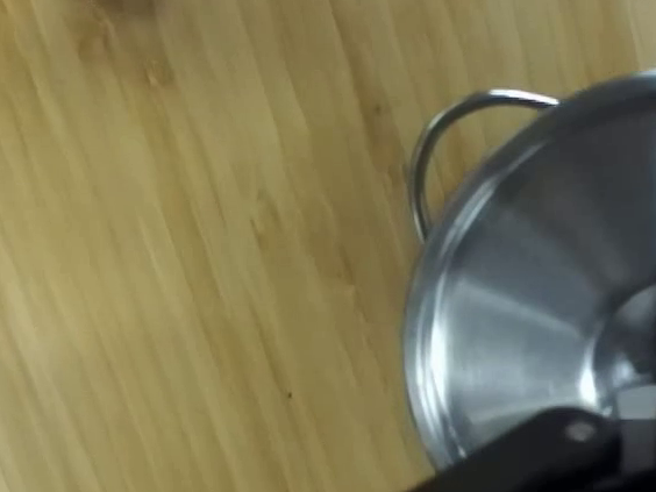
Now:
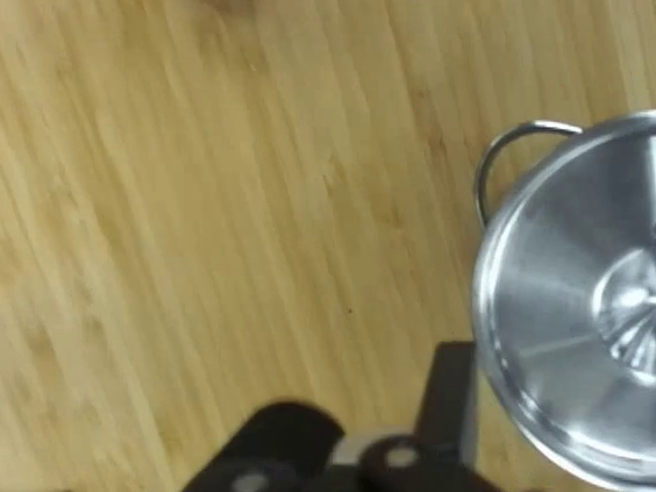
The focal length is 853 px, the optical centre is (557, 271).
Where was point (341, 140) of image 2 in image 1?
[272, 171]
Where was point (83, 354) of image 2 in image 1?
out of view
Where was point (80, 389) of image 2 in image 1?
out of view
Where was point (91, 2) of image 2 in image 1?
out of view
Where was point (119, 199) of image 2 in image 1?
out of view
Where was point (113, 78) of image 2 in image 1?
out of view
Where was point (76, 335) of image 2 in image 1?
out of view
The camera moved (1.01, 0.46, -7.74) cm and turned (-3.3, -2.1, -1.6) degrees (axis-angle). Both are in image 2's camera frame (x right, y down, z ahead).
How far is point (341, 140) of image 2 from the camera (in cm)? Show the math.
In image 1: (272, 171)
Lens distortion: small
Corrected for the turn = (272, 171) rotated by (3.3, 2.1, 1.6) degrees = (308, 115)
Parallax in x = 308 − 341 = -33 px
Pixels from centre = 308 − 557 = -249 px
Depth = (focal length × move right − pixels from centre × move ahead) ÷ parallax = (853 × 1.01 − (-249) × (-7.74)) ÷ (-33) = (861.53 − 1927.26) ÷ (-33) = -1065.73 ÷ (-33) = 32.3 cm
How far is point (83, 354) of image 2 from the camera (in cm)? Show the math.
In image 1: out of view, so can't triangulate
Depth ≈ 35.8 cm
